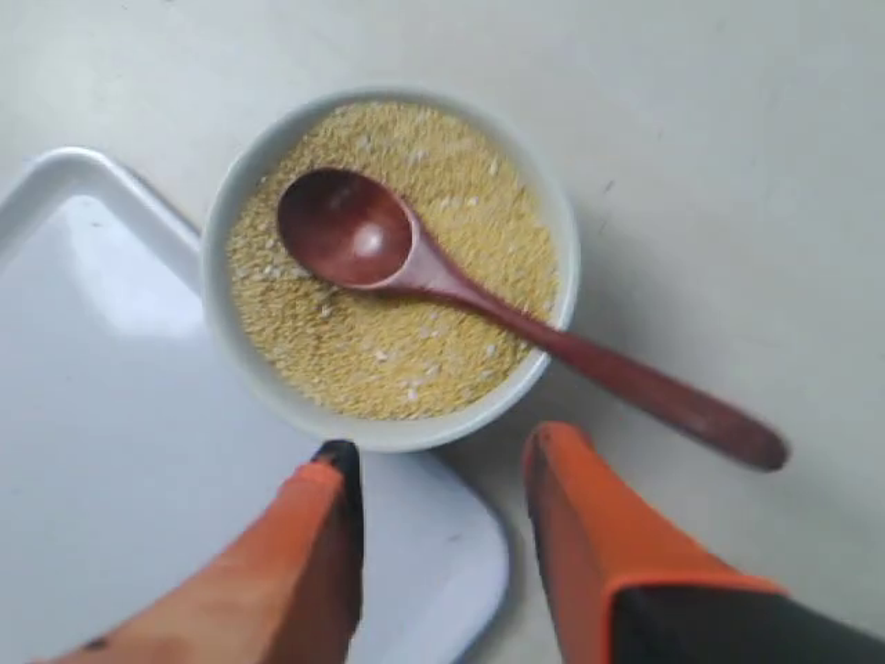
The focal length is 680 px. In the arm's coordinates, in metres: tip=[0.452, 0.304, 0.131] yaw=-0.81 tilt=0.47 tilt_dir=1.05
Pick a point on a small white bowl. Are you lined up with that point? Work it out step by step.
Small white bowl: at (374, 435)
Going straight down, the gripper lands at: (490, 425)
Error right in the picture ≈ -0.035 m
Error up in the picture ≈ 0.000 m
Picture right, in the arm's axes = (cos(yaw), sin(yaw)) = (cos(-0.81), sin(-0.81)) = (0.689, -0.724)
Picture up, in the arm's axes = (-sin(yaw), cos(yaw)) = (0.724, 0.689)
Move = error right × picture right + error up × picture up = -0.035 × (0.689, -0.724) + 0.000 × (0.724, 0.689) = (-0.024, 0.025) m
New position = tip + move = (0.452, 0.304) + (-0.024, 0.025) = (0.428, 0.329) m
Distance to move = √((-0.024)² + 0.025²) = 0.035 m
Lined up (within 0.02 m)? 0.035 ≥ 0.02, so no
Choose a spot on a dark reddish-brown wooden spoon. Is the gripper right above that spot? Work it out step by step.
Dark reddish-brown wooden spoon: at (349, 228)
Going straight down, the gripper lands at: (490, 425)
Error right in the picture ≈ -0.046 m
Error up in the picture ≈ 0.067 m
Picture right, in the arm's axes = (cos(yaw), sin(yaw)) = (cos(-0.81), sin(-0.81)) = (0.689, -0.724)
Picture up, in the arm's axes = (-sin(yaw), cos(yaw)) = (0.724, 0.689)
Move = error right × picture right + error up × picture up = -0.046 × (0.689, -0.724) + 0.067 × (0.724, 0.689) = (0.017, 0.079) m
New position = tip + move = (0.452, 0.304) + (0.017, 0.079) = (0.469, 0.383) m
Distance to move = √(0.017² + 0.079²) = 0.081 m
Lined up (within 0.02 m)? 0.081 ≥ 0.02, so no
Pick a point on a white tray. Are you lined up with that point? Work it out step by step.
White tray: at (140, 457)
Going straight down, the gripper lands at: (490, 425)
Error right in the picture ≈ -0.142 m
Error up in the picture ≈ -0.017 m
Picture right, in the arm's axes = (cos(yaw), sin(yaw)) = (cos(-0.81), sin(-0.81)) = (0.689, -0.724)
Picture up, in the arm's axes = (-sin(yaw), cos(yaw)) = (0.724, 0.689)
Move = error right × picture right + error up × picture up = -0.142 × (0.689, -0.724) + (-0.017) × (0.724, 0.689) = (-0.110, 0.091) m
New position = tip + move = (0.452, 0.304) + (-0.110, 0.091) = (0.342, 0.395) m
Distance to move = √((-0.110)² + 0.091²) = 0.143 m
Lined up (within 0.02 m)? 0.143 ≥ 0.02, so no
